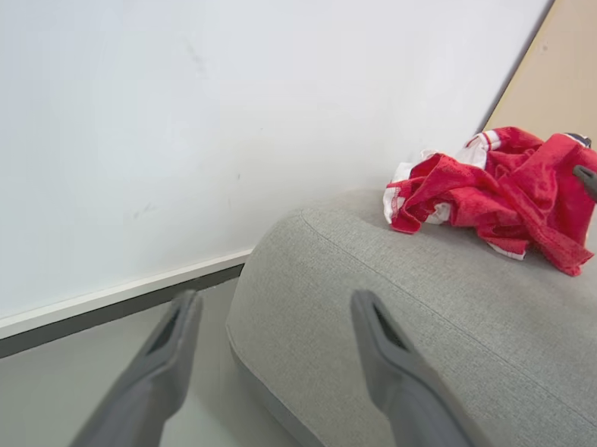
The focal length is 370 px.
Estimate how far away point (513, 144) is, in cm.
44.6
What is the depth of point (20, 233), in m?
0.466
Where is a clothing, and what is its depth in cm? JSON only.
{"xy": [496, 188], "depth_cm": 41.6}
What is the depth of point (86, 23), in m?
0.387
